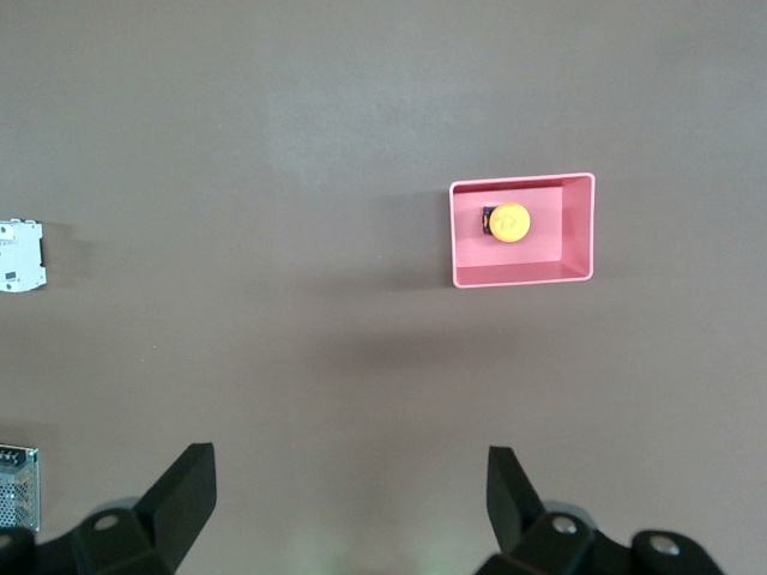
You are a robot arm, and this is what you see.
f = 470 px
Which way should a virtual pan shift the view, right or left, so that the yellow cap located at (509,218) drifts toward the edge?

left

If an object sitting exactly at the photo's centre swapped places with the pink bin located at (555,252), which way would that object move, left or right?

right

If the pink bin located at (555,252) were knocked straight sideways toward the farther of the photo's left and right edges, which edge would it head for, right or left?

left

